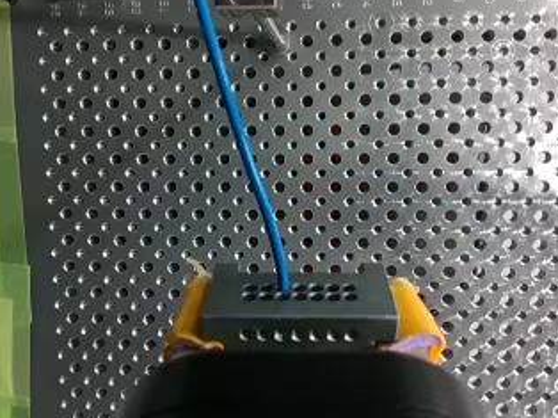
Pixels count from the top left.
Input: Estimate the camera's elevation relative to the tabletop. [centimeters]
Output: 38.0
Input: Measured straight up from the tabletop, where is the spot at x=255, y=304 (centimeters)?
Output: 27.0
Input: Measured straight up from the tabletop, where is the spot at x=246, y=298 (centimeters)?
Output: 26.6
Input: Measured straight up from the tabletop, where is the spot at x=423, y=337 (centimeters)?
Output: 26.9
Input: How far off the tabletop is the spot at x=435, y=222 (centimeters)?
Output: 0.0
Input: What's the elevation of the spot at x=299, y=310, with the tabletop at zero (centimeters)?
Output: 27.1
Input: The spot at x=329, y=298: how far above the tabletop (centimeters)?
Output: 26.6
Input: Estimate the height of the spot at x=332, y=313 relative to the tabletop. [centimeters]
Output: 27.2
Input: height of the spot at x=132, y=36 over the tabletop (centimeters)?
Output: 0.0
